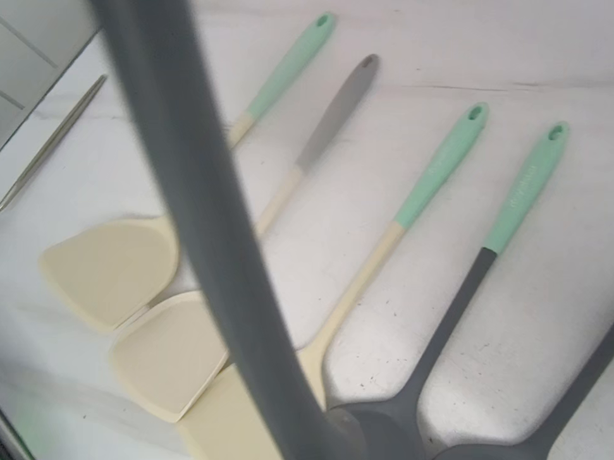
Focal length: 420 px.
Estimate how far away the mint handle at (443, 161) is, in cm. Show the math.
Actual size ≈ 11.1 cm
Opposite edges: (398, 224), (486, 104)
Size in the image = √((486 - 398)² + (224 - 104)²) = 149 px
Distance = focal length · actual size / size in the image = 420 · 11.1 / 149 = 31.3 cm
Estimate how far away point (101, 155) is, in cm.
40.6
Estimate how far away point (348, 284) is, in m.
0.33
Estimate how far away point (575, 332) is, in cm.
28.5
